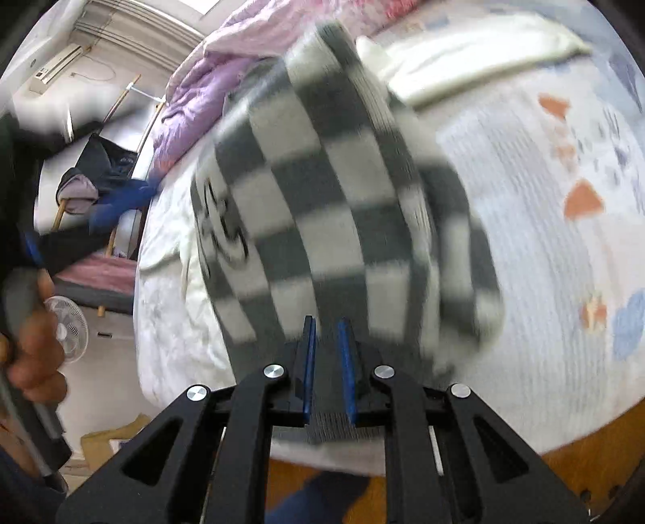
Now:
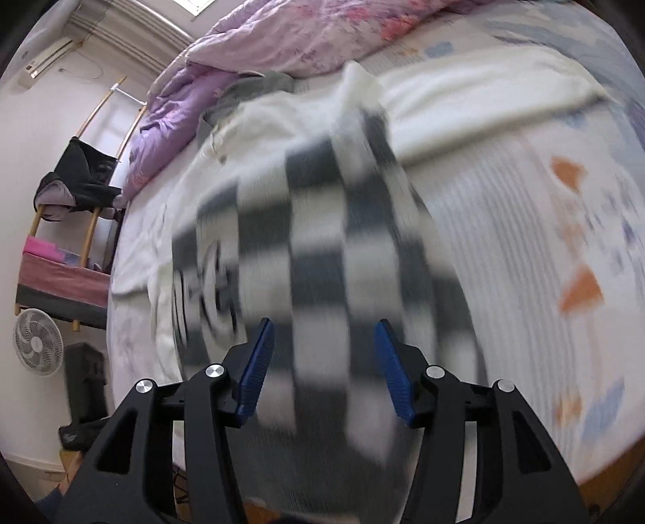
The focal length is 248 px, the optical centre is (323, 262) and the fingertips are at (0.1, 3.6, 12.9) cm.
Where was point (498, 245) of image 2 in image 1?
[499, 161]
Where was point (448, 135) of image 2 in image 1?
[448, 82]
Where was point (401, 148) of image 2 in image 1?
[410, 96]
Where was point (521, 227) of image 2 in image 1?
[517, 146]
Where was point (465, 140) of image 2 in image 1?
[463, 85]
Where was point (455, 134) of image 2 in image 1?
[454, 81]
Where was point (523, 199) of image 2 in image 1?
[517, 126]
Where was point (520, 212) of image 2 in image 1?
[514, 135]
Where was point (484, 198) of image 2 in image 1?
[482, 127]
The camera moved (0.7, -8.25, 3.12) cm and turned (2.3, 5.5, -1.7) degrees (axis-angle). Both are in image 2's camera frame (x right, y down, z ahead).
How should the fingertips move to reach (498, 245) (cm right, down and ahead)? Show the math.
In image 1: (499, 161)
Lens distortion: too large to triangulate
Depth ≈ 19.9 cm
Right of the camera ≈ 17.3 cm
Down from the camera ≈ -1.6 cm
Offset = (right, down, depth) - fingertips = (17.3, -1.6, 19.9) - (0.1, 3.6, 12.9) = (17.2, -5.2, 7.0) cm
Between the fingers? no
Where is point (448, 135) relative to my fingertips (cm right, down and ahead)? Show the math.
In image 1: (448, 82)
Lens distortion: too large to triangulate
Depth ≈ 24.1 cm
Right of the camera ≈ 15.1 cm
Down from the camera ≈ -15.2 cm
Offset = (right, down, depth) - fingertips = (15.1, -15.2, 24.1) - (0.1, 3.6, 12.9) = (15.0, -18.8, 11.2) cm
Between the fingers? no
